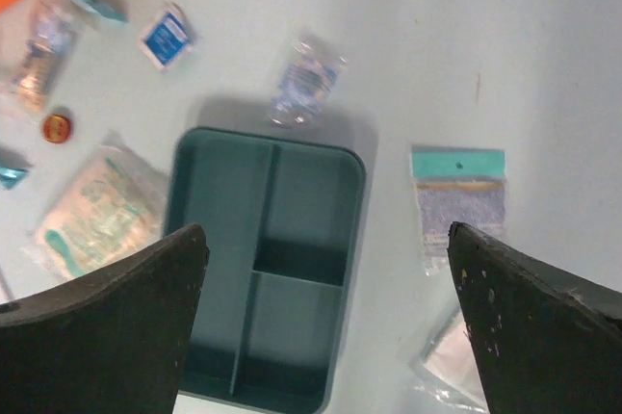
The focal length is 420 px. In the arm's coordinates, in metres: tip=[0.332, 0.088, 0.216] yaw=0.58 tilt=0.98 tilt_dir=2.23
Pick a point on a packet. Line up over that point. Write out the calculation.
Packet: at (458, 175)
Going straight down, the gripper lands at: (352, 225)
Offset right in the picture ≈ 0.087 m
Offset up in the picture ≈ 0.041 m
Picture right, in the arm's axes = (cos(yaw), sin(yaw)) = (cos(0.58), sin(0.58)) = (0.836, 0.548)
Picture up, in the arm's axes = (-sin(yaw), cos(yaw)) = (-0.548, 0.836)
Move = offset right × picture right + offset up × picture up = 0.087 × (0.836, 0.548) + 0.041 × (-0.548, 0.836) = (0.050, 0.082) m
New position = tip + move = (0.332, 0.088) + (0.050, 0.082) = (0.382, 0.170) m
Length of the move = √(0.050² + 0.082²) = 0.096 m
Lined up already (within 0.02 m)? 0.096 ≥ 0.02, so no
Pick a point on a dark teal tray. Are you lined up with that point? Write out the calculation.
Dark teal tray: at (269, 192)
Going straight down, the gripper lands at: (352, 225)
Offset right in the picture ≈ -0.072 m
Offset up in the picture ≈ 0.028 m
Picture right, in the arm's axes = (cos(yaw), sin(yaw)) = (cos(0.58), sin(0.58)) = (0.836, 0.548)
Picture up, in the arm's axes = (-sin(yaw), cos(yaw)) = (-0.548, 0.836)
Move = offset right × picture right + offset up × picture up = -0.072 × (0.836, 0.548) + 0.028 × (-0.548, 0.836) = (-0.076, -0.016) m
New position = tip + move = (0.332, 0.088) + (-0.076, -0.016) = (0.256, 0.072) m
Length of the move = √((-0.076)² + (-0.016)²) = 0.078 m
Lined up (within 0.02 m)? 0.078 ≥ 0.02, so no
